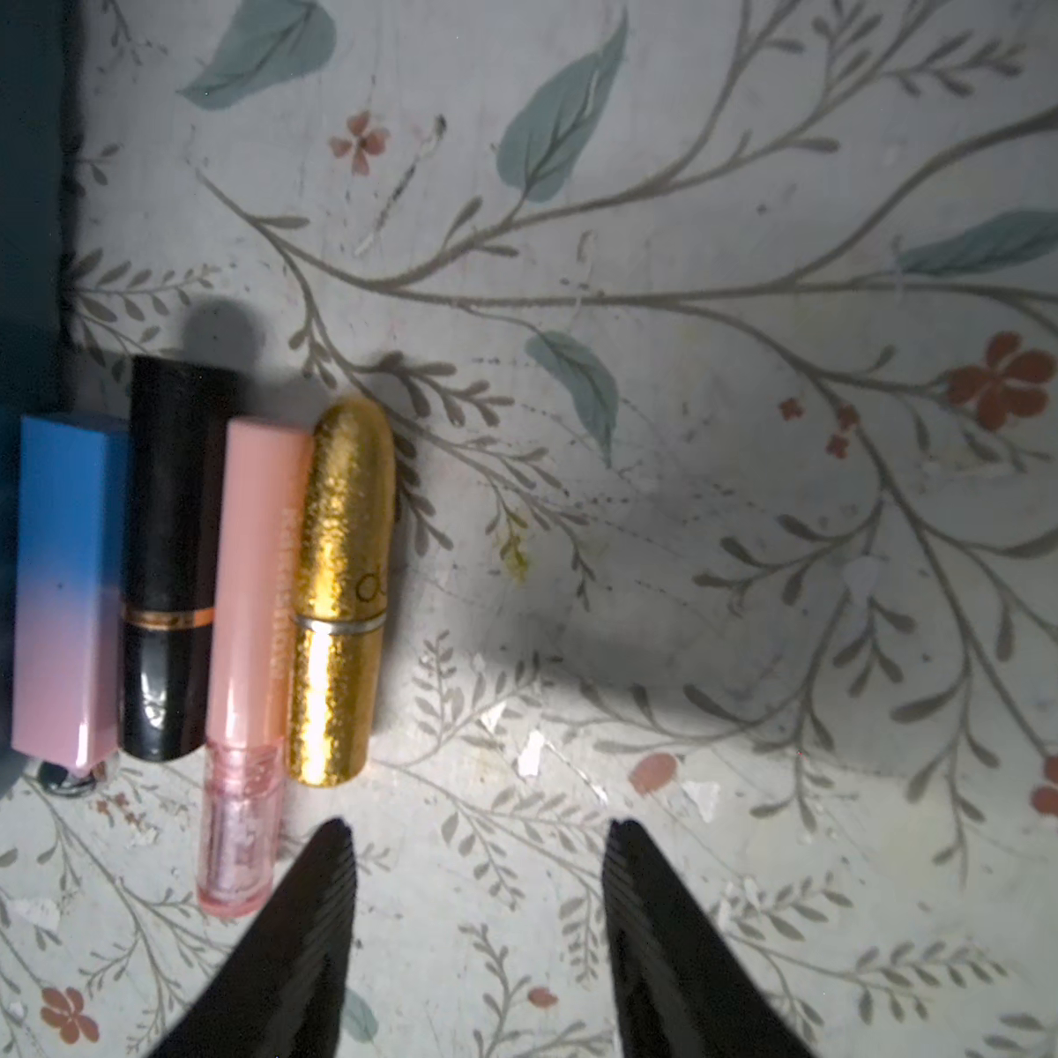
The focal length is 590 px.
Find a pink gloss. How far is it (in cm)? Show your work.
Location: (269, 453)
Endpoints: (231, 917), (270, 424)
Size in the image = sqrt((270 - 231)^2 + (917 - 424)^2) = 495 px
Physical size: about 10.4 cm
Distance = focal length * physical size / size in the image = 590 * 10.4 / 495 = 12.4 cm
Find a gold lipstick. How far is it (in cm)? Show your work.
Location: (351, 482)
Endpoints: (327, 786), (354, 398)
Size in the image = sqrt((354 - 327)^2 + (786 - 398)^2) = 389 px
Physical size: about 7.3 cm
Distance = focal length * physical size / size in the image = 590 * 7.3 / 389 = 11.1 cm
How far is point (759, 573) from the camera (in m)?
0.117
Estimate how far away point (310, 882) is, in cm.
7.9
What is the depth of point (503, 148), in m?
0.113
